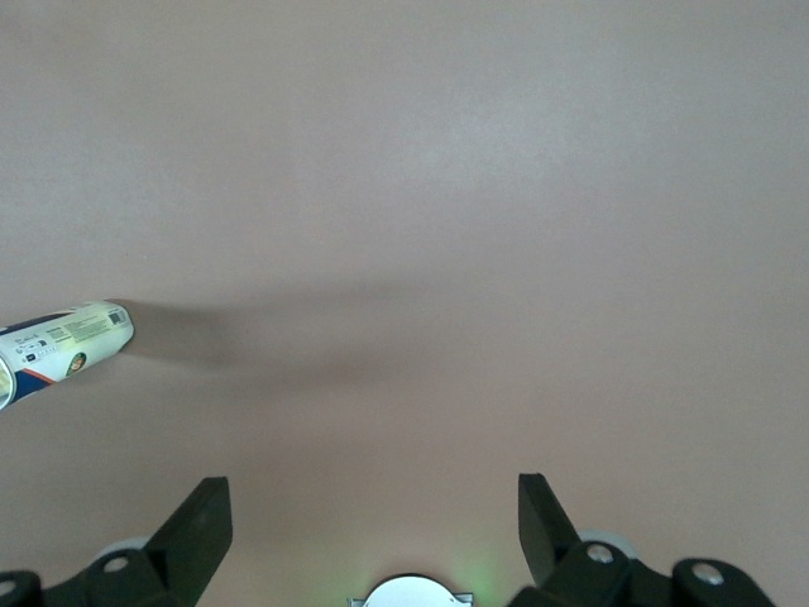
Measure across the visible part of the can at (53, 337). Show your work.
Actual size: about 6.9 cm
Opposite edges: (43, 317), (71, 375)
Size in the image = sqrt((71 - 43)^2 + (375 - 317)^2) = 64 px
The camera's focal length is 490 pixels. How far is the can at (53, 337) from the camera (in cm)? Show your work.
Distance from the camera = focal length * actual size / size in the image = 490 * 6.9 / 64 = 52.8 cm
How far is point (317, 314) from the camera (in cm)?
63.9
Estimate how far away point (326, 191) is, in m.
0.61
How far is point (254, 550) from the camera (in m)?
0.71
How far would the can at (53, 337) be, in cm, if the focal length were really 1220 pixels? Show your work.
Distance from the camera = focal length * actual size / size in the image = 1220 * 6.9 / 64 = 131.5 cm
